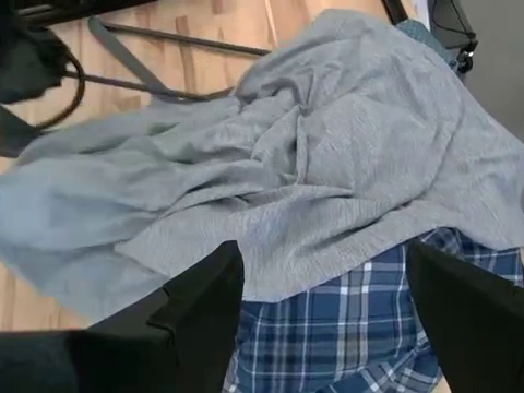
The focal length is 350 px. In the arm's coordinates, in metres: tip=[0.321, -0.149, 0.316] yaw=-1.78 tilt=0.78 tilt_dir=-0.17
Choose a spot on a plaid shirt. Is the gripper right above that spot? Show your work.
Plaid shirt: at (335, 340)
Going straight down, the gripper lands at: (316, 315)
Gap right in the picture ≈ 0.015 m
Gap up in the picture ≈ -0.017 m
Picture right, in the arm's axes = (cos(yaw), sin(yaw)) = (cos(-1.78), sin(-1.78)) = (-0.208, -0.978)
Picture up, in the arm's axes = (-sin(yaw), cos(yaw)) = (0.978, -0.208)
Move = gap right × picture right + gap up × picture up = 0.015 × (-0.208, -0.978) + (-0.017) × (0.978, -0.208) = (-0.020, -0.011) m
New position = tip + move = (0.321, -0.149) + (-0.020, -0.011) = (0.301, -0.160) m
Distance to move = √((-0.020)² + (-0.011)²) = 0.023 m
Lined up (within 0.02 m)? 0.023 ≥ 0.02, so no
